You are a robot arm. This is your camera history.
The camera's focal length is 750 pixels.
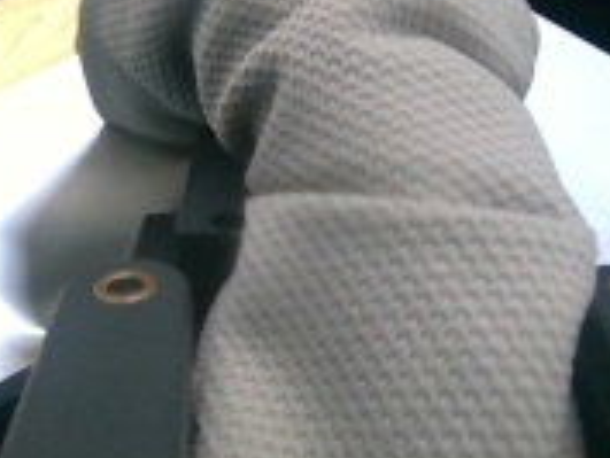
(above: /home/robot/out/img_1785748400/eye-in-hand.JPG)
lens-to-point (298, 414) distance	7cm.
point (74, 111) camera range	41cm.
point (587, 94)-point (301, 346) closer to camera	Point (301, 346).
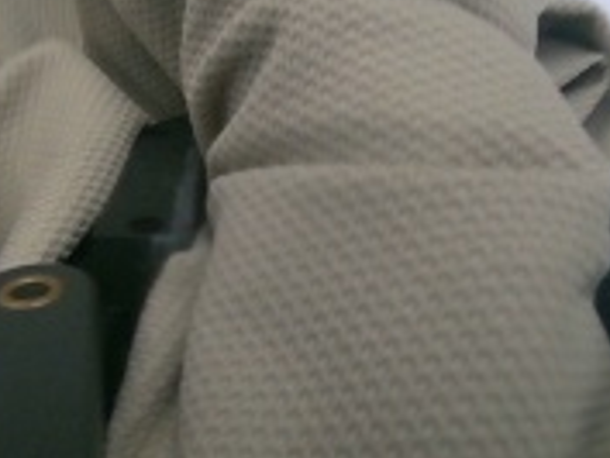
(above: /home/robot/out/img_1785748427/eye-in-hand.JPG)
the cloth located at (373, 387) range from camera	6cm.
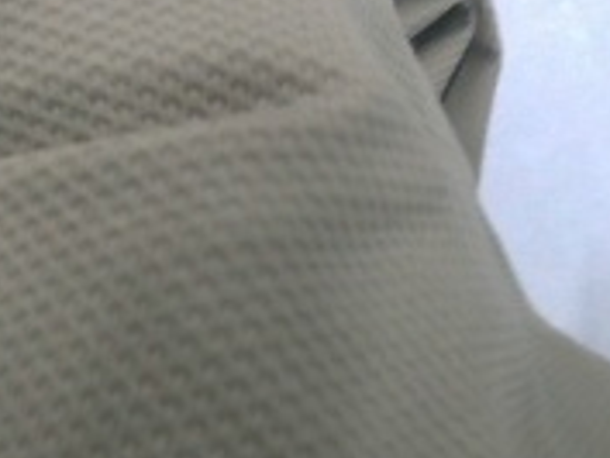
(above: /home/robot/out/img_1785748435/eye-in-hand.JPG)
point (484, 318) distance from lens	5cm.
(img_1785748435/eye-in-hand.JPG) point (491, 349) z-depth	5cm.
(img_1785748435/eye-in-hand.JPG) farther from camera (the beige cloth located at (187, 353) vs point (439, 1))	Point (439, 1).
